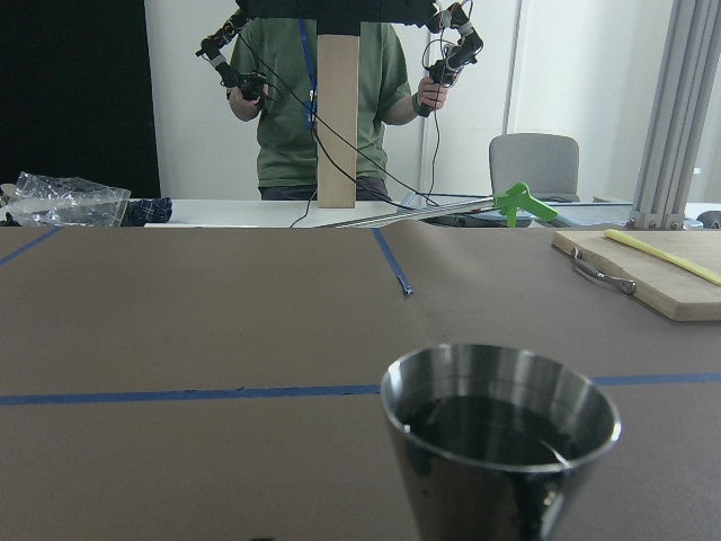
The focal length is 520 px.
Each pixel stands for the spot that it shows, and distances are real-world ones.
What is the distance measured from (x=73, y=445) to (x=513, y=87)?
266.0 cm

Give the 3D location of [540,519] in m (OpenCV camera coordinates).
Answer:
(0.034, 0.046, 0.098)

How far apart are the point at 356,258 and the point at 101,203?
0.58m

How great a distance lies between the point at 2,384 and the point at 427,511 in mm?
320

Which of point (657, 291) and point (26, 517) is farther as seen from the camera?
point (657, 291)

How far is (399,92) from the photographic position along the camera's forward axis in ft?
5.44

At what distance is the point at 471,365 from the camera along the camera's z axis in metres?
0.13

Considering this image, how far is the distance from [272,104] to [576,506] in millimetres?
1509

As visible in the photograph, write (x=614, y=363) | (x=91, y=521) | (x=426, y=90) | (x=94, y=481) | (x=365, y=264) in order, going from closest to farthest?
1. (x=91, y=521)
2. (x=94, y=481)
3. (x=614, y=363)
4. (x=365, y=264)
5. (x=426, y=90)

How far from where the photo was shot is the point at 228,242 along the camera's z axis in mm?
624

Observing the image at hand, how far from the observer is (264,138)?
1.63m

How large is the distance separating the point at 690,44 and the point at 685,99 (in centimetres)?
6.6

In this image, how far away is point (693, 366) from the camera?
366 millimetres

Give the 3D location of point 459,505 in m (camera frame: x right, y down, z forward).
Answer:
(0.019, 0.044, 0.100)

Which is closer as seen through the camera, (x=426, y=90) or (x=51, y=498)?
(x=51, y=498)

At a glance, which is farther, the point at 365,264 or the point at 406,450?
the point at 365,264

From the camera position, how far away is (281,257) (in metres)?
0.58

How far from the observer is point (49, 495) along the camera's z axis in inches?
9.33

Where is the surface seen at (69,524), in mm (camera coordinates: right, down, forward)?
(-124, 107, 222)

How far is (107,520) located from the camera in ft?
0.74

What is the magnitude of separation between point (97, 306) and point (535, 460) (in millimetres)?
413

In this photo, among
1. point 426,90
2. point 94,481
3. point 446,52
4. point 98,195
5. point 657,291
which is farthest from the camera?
point 426,90

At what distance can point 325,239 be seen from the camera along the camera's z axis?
2.134ft
